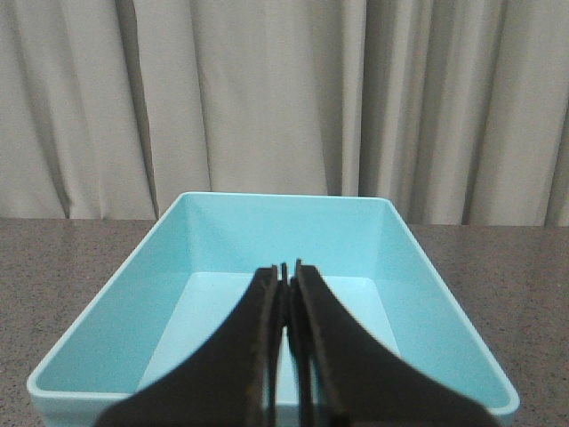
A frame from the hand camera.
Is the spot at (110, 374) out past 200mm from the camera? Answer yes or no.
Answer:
Yes
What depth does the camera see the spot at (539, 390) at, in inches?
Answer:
~14.4in
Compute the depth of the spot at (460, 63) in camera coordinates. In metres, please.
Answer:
~0.635m
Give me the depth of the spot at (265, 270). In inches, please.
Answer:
~4.7in
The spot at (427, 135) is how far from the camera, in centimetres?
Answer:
~69.3cm
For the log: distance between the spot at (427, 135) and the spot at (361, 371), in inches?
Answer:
~26.4in
